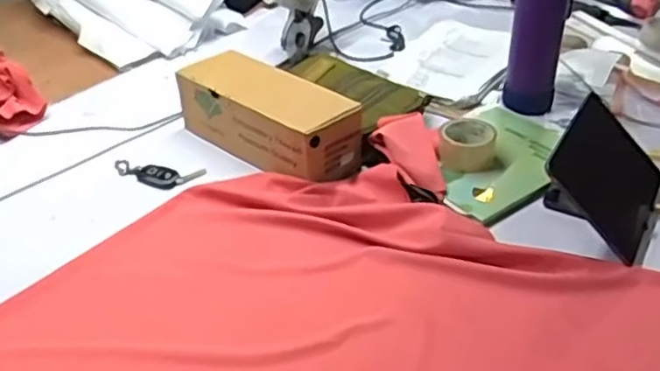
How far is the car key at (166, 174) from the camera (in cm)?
108.1
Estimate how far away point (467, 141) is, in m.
1.04
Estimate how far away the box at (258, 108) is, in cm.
110.7
